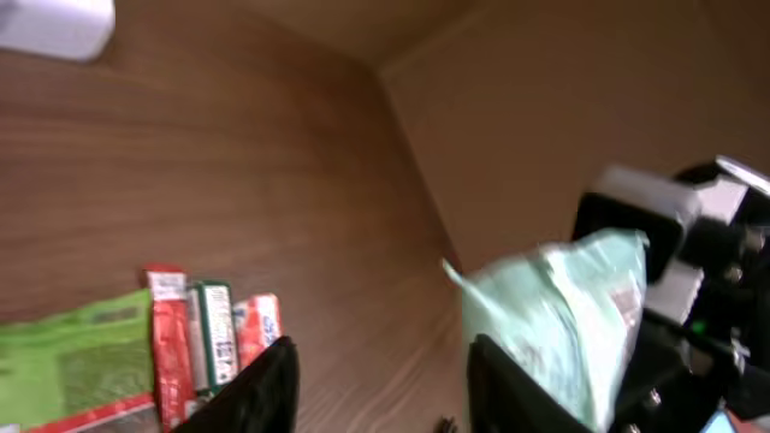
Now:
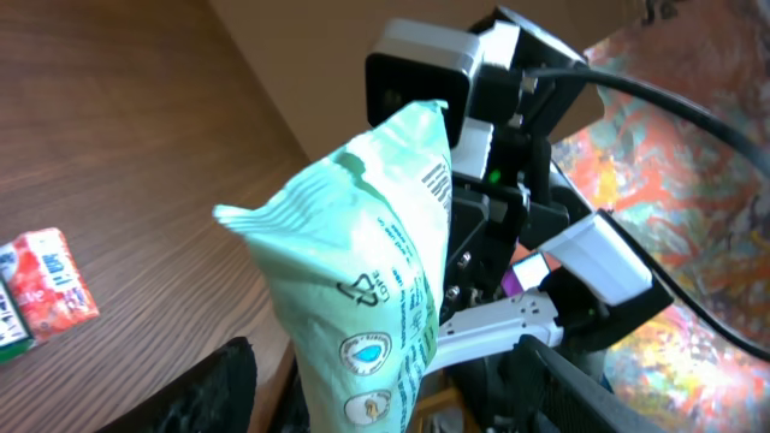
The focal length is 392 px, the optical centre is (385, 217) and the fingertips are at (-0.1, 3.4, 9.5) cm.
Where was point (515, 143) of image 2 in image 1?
[731, 296]
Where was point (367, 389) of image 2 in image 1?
out of view
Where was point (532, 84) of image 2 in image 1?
[758, 242]
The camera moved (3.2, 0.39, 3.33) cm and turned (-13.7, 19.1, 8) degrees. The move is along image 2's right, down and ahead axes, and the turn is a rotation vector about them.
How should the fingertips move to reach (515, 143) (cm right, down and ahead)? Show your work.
Match in image 1: (731, 296)
Lens distortion: small, but the parallax is too slight for a reliable depth
Depth ~ 25.0 cm
Right of the camera = (x - centre x) * depth / focal length = (515 - 385) * 25.0 / 392 = 8.3 cm
Down from the camera = (y - centre y) * depth / focal length = (143 - 217) * 25.0 / 392 = -4.7 cm
From the fingertips = (right, down, depth) - fingertips = (8.3, -4.7, 25.0) - (-0.1, 3.4, 9.5) = (8.4, -8.1, 15.5) cm
Would closing now pinch that exact spot? no
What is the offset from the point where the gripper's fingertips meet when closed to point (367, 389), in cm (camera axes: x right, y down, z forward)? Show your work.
Match in image 1: out of view, so can't triangulate
Depth ~ 9.4 cm
Right of the camera = (x - centre x) * depth / focal length = (367 - 385) * 9.4 / 392 = -0.4 cm
Down from the camera = (y - centre y) * depth / focal length = (389 - 217) * 9.4 / 392 = 4.1 cm
From the fingertips = (right, down, depth) - fingertips = (-0.4, 4.1, 9.4) - (-0.1, 3.4, 9.5) = (-0.3, 0.7, -0.1) cm
Would closing now pinch that exact spot? yes
